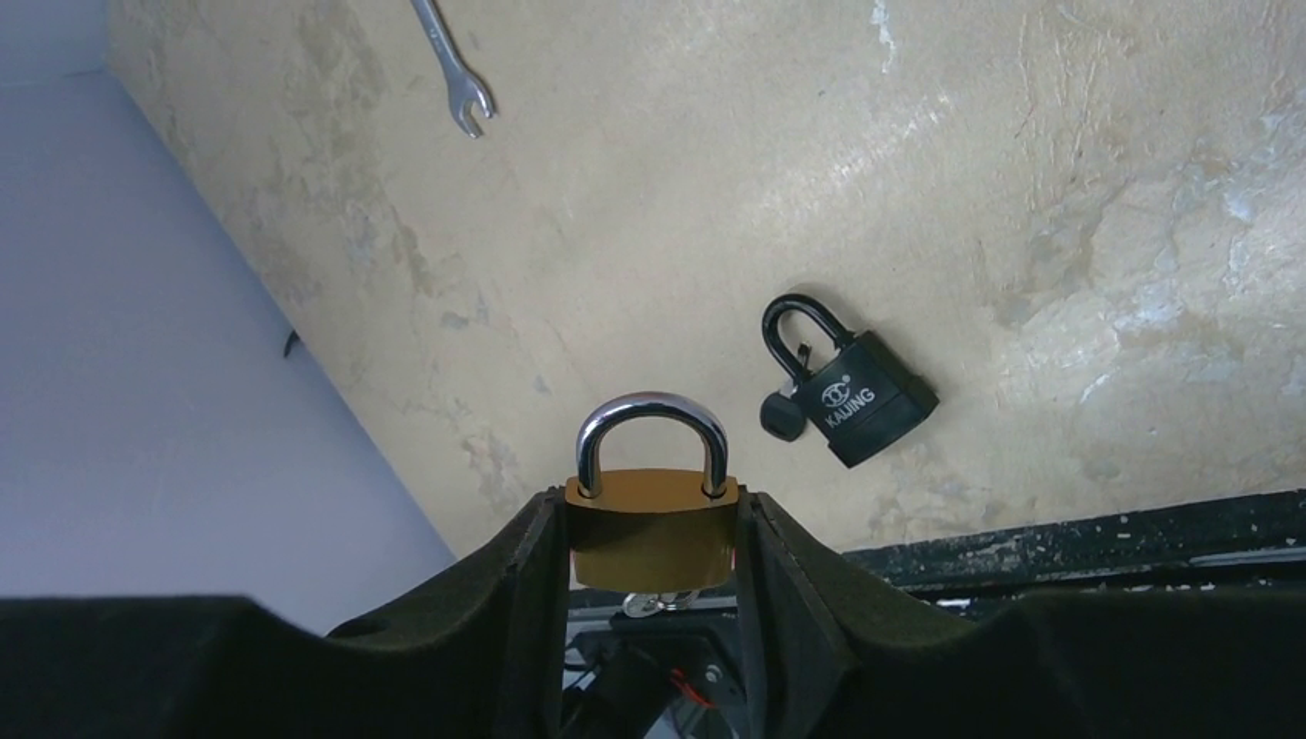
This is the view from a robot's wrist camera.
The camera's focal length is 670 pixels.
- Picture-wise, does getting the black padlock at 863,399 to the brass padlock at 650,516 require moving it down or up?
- Down
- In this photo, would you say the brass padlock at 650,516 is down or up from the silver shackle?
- Down
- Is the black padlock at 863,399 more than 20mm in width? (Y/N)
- Y
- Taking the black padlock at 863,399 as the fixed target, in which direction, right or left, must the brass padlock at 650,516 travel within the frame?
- Right
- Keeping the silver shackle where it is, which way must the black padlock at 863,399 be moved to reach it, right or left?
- Left
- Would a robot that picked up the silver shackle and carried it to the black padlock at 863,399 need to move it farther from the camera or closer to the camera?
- Farther
